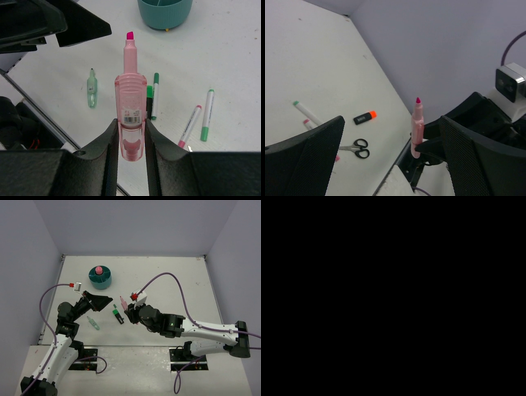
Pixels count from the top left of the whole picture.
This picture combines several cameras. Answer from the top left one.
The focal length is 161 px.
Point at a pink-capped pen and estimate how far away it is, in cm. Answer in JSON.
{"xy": [190, 126], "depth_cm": 35.9}
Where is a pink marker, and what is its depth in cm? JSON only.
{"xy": [130, 102], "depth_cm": 13.1}
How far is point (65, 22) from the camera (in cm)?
11.5
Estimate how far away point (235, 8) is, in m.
0.451
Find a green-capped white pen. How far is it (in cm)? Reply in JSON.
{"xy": [155, 96], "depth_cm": 39.8}
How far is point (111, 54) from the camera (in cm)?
47.3
